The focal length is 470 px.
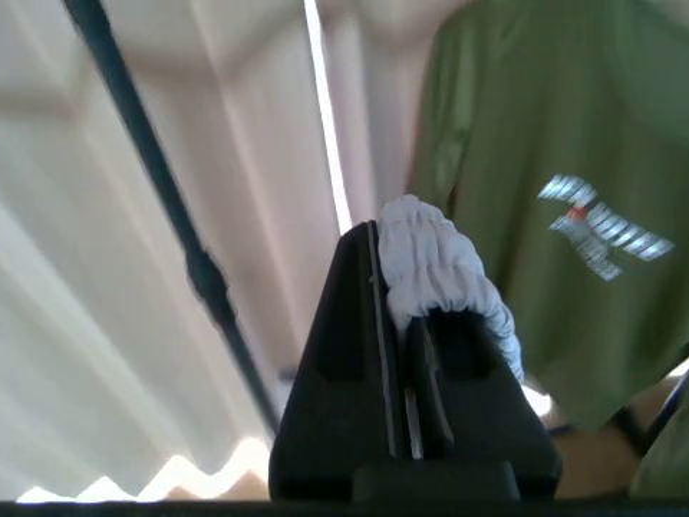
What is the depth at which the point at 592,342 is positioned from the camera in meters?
0.681

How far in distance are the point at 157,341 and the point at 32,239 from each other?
29.2 cm

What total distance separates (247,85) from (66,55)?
0.205 m

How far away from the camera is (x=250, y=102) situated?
0.597m

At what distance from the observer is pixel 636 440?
1084mm

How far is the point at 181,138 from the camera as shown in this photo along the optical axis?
616 mm

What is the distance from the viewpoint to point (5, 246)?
2.226 feet

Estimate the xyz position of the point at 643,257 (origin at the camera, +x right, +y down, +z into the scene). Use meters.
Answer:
(0.357, -0.001, 0.548)

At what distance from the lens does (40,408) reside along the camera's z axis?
0.911 metres

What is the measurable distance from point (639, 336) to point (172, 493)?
43.89 inches

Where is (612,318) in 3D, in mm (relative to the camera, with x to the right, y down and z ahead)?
(364, 81, 626)

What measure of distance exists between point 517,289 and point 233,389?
25.44 inches

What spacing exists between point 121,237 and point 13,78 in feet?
0.826

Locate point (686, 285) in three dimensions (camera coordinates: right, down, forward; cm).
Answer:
(38.9, 3.0, 52.0)

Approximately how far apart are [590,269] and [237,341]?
18.44 inches

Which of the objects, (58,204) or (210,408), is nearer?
(58,204)

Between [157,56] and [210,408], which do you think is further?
[210,408]

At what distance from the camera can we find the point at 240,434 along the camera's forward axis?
1173mm

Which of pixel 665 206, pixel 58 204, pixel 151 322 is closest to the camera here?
pixel 665 206

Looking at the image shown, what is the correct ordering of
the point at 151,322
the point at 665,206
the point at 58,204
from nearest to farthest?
the point at 665,206 → the point at 58,204 → the point at 151,322

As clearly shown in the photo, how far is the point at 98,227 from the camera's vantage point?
27.27 inches

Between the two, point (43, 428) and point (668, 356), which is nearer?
point (668, 356)

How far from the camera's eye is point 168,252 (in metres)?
0.744
